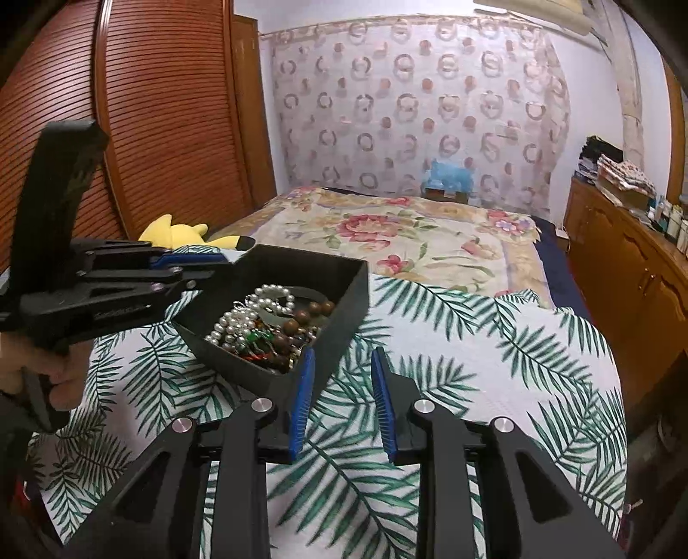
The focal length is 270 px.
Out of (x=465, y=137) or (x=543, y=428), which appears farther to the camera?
(x=465, y=137)

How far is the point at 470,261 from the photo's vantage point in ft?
2.709

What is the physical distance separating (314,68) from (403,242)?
5.644 ft

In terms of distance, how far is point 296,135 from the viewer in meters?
1.954

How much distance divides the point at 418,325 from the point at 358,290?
2.76 inches

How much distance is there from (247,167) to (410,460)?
1.471m

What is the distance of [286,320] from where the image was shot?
0.216m

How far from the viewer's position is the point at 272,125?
1.949 m

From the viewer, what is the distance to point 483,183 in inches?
64.01

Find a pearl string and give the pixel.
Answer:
(241, 323)

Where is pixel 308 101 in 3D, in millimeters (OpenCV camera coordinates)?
(-278, -1515, 1727)

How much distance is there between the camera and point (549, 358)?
18.2cm

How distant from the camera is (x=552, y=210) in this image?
146.3cm

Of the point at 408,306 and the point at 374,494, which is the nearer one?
the point at 374,494

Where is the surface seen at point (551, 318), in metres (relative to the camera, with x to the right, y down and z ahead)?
(0.222, 0.030, 0.217)

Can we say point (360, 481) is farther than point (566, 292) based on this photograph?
No

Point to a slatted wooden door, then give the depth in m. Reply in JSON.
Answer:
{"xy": [151, 108], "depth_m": 0.630}

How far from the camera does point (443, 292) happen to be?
0.884ft

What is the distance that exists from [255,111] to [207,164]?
1.150 meters

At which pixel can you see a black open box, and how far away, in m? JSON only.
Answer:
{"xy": [344, 275], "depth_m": 0.239}

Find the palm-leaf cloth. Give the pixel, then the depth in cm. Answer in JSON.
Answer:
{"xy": [473, 344], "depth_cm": 21.2}

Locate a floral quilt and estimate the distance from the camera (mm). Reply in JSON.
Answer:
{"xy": [387, 232], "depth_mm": 1039}
